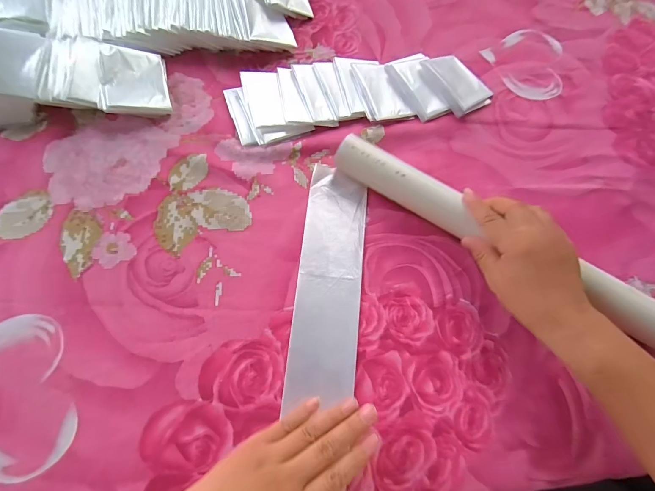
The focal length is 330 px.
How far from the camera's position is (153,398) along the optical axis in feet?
0.92

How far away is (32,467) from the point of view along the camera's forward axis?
0.26 m

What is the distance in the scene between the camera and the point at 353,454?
0.24 m

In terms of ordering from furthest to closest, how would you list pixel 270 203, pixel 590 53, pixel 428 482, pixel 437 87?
pixel 590 53, pixel 437 87, pixel 270 203, pixel 428 482

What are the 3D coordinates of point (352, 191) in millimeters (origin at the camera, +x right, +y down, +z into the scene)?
(28, -59, 362)

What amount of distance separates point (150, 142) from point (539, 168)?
448mm

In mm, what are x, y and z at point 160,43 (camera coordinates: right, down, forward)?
(-199, -241, 390)

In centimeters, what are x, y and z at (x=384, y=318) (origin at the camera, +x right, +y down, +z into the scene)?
(5.5, 7.0, 31.5)

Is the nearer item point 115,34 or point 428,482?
point 428,482

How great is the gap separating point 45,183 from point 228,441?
322 mm

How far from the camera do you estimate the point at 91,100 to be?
1.156ft

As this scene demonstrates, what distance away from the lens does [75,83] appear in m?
0.35

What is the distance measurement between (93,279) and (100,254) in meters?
0.03

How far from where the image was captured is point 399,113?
39.0 centimetres

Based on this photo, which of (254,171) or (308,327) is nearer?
(308,327)

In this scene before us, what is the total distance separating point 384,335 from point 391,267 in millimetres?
68

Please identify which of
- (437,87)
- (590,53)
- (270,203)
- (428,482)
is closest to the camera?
(428,482)

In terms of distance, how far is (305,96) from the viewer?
0.39 m

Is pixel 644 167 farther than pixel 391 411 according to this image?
Yes

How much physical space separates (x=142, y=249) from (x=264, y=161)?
156mm

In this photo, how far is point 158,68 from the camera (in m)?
0.39

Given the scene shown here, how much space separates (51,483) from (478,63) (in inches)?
24.97

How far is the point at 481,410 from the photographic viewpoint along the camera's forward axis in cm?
28.9
